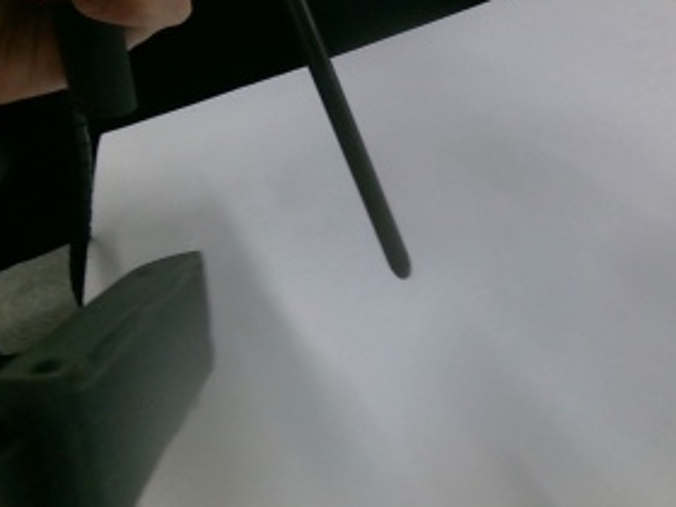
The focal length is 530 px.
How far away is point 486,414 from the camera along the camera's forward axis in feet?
0.593

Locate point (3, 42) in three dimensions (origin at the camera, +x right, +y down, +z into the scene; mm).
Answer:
(-124, -80, 210)

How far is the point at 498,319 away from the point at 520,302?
1.3 centimetres

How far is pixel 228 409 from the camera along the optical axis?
217 millimetres

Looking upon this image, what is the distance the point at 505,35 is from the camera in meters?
0.435

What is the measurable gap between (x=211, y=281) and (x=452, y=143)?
0.166 meters

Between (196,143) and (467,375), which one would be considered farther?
(196,143)

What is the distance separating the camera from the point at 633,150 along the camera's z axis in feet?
0.875

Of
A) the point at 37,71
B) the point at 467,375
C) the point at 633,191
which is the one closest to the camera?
the point at 467,375

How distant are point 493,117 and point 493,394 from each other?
0.690 feet

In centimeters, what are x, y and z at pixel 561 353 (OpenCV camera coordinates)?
(8.4, 3.8, 18.9)

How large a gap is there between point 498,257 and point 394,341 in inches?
2.53

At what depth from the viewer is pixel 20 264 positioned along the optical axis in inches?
69.33

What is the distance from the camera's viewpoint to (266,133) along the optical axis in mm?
406

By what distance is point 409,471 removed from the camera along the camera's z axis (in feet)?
0.571

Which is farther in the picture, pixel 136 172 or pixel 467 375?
pixel 136 172

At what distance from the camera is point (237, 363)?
0.769 feet

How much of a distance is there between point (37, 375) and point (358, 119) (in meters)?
0.346

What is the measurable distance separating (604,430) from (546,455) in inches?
0.83

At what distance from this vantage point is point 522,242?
0.239 meters

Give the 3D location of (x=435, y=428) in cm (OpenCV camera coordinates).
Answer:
(3.5, 6.1, 18.3)

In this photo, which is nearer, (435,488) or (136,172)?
(435,488)

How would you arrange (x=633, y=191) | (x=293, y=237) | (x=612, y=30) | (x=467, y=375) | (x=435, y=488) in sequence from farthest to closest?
(x=612, y=30), (x=293, y=237), (x=633, y=191), (x=467, y=375), (x=435, y=488)
